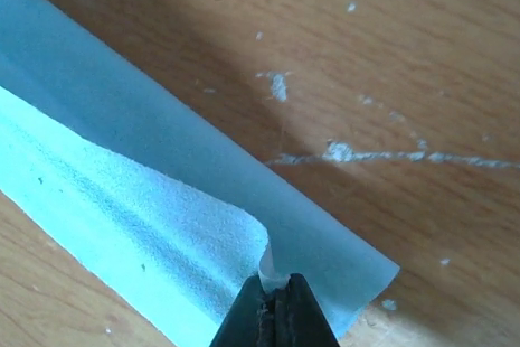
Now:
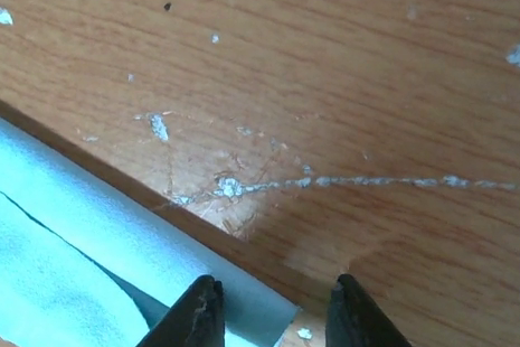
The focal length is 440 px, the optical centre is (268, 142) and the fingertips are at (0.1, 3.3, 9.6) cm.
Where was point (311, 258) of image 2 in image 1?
[410, 230]
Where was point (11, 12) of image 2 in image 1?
out of view
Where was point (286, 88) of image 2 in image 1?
[415, 63]
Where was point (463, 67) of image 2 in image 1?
out of view
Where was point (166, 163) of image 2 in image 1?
[279, 122]
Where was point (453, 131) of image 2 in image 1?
out of view
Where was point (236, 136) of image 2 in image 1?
[355, 103]
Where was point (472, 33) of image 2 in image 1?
out of view
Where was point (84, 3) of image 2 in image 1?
out of view
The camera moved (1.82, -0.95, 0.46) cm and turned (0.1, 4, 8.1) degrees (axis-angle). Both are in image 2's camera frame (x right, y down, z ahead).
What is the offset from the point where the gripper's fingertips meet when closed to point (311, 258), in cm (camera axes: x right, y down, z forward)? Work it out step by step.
Same point in image 1: (410, 230)
Lens distortion: small
With the camera's turn undone = (410, 230) rotated by (-0.1, -4, -8.1) degrees = (388, 211)
Parallax in x = 388 − 311 = 77 px
Pixels from centre = 388 − 268 = 120 px
Depth = (focal length × move right − pixels from centre × move ahead) ÷ parallax = (440 × 1.82 − 120 × 0.46) ÷ 77 = (800.8 − 55.2) ÷ 77 = 745.6 ÷ 77 = 9.7 cm
Right of the camera = (x − centre x) × depth ÷ focal length = (311 − 268) × 9.7 ÷ 440 = 0.9 cm
Down from the camera = (y − centre y) × depth ÷ focal length = (258 − 142) × 9.7 ÷ 440 = 2.6 cm
Offset = (right, down, depth) − fingertips = (0.9, 2.6, 9.7) − (0.1, 3.3, 9.6) = (0.8, -0.7, 0.1) cm
Between the fingers? yes
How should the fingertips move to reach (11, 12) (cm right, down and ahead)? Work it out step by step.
Same point in image 1: out of view, so can't triangulate
Depth ≈ 10.4 cm
Right of the camera = (x − centre x) × depth ÷ focal length = (11 − 268) × 10.4 ÷ 440 = -6.1 cm
Down from the camera = (y − centre y) × depth ÷ focal length = (12 − 142) × 10.4 ÷ 440 = -3.1 cm
Offset = (right, down, depth) − fingertips = (-6.1, -3.1, 10.4) − (0.1, 3.3, 9.6) = (-6.2, -6.4, 0.8) cm
Between the fingers? no
